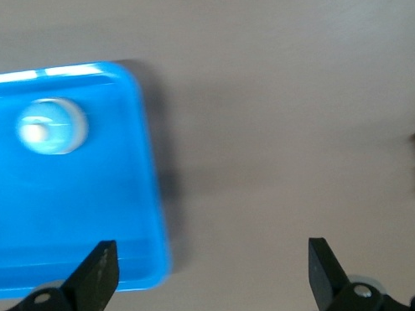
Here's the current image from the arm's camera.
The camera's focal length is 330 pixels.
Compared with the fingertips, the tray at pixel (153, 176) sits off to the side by 0.074 metres left.
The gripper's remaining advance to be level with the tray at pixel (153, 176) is 0.182 metres.
